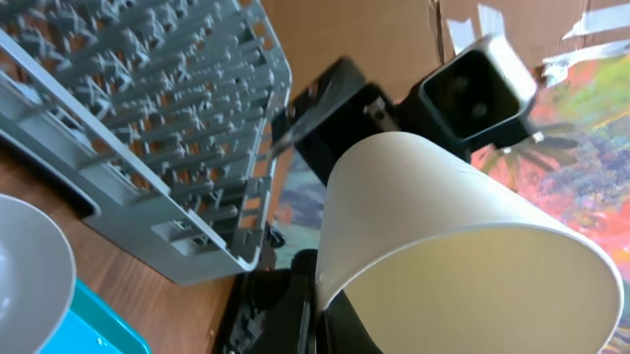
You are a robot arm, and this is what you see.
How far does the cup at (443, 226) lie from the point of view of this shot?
69 mm
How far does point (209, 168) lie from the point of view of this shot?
479 mm
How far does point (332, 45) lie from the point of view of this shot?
805 mm
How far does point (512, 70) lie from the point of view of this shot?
159 mm
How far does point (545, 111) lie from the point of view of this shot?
798 mm
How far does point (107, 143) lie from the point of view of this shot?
239 mm
